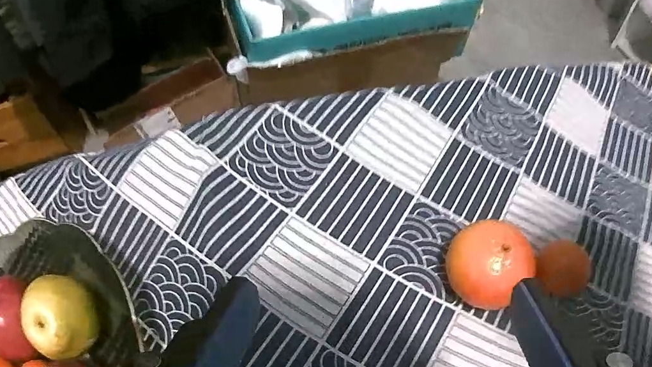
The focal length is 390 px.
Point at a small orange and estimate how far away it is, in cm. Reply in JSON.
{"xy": [564, 263], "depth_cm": 27.3}
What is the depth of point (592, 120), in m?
0.40
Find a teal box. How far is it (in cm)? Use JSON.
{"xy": [454, 15], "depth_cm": 53.5}
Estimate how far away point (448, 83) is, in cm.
37.1
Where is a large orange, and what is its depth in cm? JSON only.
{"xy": [489, 257], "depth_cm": 25.5}
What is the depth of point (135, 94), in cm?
65.7
